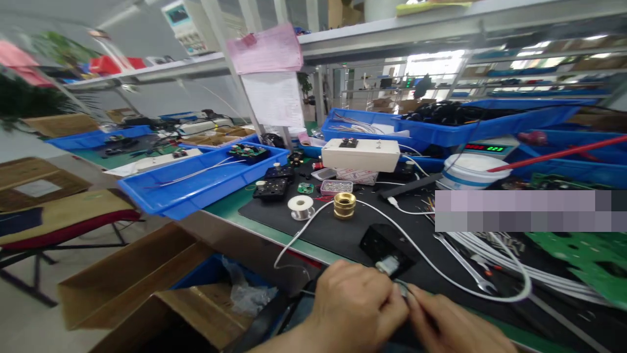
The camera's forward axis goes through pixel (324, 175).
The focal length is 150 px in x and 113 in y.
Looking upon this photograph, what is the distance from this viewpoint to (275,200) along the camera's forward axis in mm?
451

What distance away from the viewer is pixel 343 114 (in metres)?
0.751

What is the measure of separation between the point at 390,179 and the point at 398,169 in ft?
0.192

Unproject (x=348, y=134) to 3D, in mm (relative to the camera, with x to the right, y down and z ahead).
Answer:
(93, -208, 583)

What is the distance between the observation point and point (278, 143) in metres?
0.661

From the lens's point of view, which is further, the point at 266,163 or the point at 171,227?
the point at 171,227

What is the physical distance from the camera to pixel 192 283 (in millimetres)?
690

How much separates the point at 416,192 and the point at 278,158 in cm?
49.3

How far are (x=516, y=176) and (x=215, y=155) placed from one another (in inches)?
39.32

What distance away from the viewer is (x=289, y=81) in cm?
43.9

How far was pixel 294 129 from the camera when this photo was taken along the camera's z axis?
76.6 centimetres

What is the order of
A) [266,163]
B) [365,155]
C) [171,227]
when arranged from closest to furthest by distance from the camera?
[365,155] → [266,163] → [171,227]

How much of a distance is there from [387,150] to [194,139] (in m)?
0.896

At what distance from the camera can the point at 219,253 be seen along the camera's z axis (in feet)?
2.596

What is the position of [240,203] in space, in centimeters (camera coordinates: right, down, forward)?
(-26.6, 11.6, 48.1)

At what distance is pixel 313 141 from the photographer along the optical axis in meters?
0.671

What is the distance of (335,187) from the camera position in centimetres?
47.0

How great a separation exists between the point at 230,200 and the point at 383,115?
88.2 cm

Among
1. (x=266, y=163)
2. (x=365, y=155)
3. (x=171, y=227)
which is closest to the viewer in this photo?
(x=365, y=155)

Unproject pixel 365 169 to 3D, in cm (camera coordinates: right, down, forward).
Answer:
(11.8, -2.4, 43.6)

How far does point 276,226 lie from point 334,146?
1.036 ft
